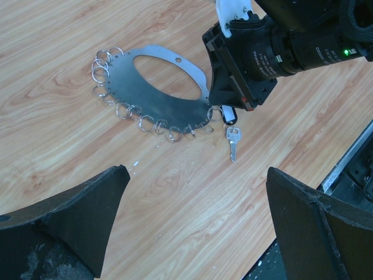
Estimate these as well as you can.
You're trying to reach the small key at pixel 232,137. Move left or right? In the photo, the small key at pixel 232,137 is found to the right of the gripper.
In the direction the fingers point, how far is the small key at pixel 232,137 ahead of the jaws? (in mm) The small key at pixel 232,137 lies ahead of the gripper tips, along the gripper axis, by 166 millimeters.
